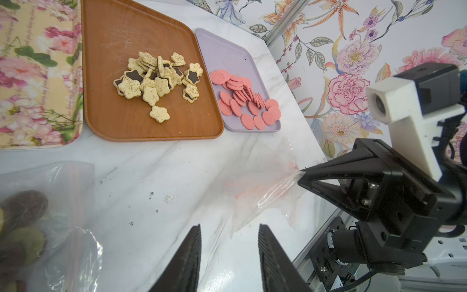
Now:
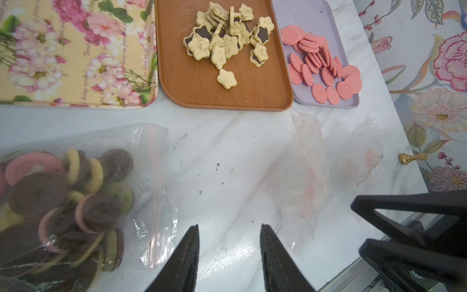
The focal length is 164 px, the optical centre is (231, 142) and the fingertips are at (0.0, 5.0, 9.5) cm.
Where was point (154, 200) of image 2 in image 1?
[73, 240]
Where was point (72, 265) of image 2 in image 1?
out of view
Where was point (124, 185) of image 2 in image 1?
[33, 228]
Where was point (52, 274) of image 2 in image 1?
out of view
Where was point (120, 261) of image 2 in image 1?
out of view
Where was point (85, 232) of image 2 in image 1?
out of view
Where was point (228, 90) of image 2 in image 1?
[161, 123]
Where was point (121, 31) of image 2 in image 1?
[41, 74]
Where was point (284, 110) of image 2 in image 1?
[216, 137]
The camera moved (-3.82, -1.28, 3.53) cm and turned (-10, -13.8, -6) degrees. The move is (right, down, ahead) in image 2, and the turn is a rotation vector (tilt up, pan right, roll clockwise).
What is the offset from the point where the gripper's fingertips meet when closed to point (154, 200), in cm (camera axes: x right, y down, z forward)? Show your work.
In image 1: (73, 240)
Lens distortion: small, but non-square pixels can throw off triangulation
Estimated depth ~ 17.6 cm
Right of the camera ~ -8.2 cm
Down from the camera ~ 5.9 cm
Offset = (right, down, depth) - fingertips = (-8.2, 5.9, 17.6) - (0.0, 5.0, 9.5) = (-8.2, 0.9, 8.1) cm
Between the fingers? no
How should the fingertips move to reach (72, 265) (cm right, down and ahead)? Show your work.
In image 1: out of view, so can't triangulate
Estimated depth ~ 12.0 cm
Right of the camera ~ -11.6 cm
Down from the camera ~ 8.5 cm
Offset = (right, down, depth) - fingertips = (-11.6, 8.5, 12.0) - (0.0, 5.0, 9.5) = (-11.6, 3.5, 2.5) cm
Between the fingers? no
